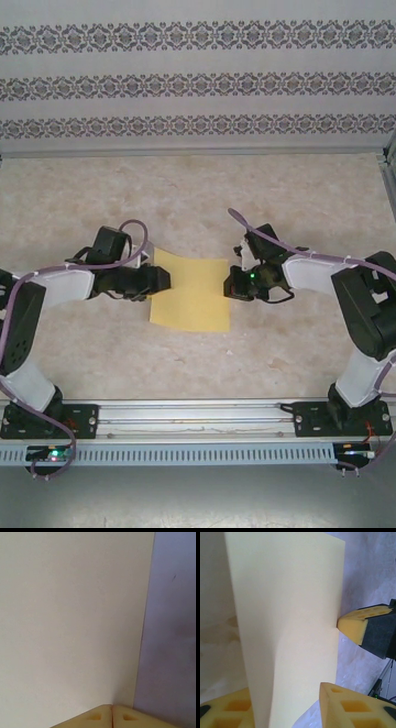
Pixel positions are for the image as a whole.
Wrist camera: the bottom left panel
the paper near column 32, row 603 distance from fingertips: 5.9 centimeters
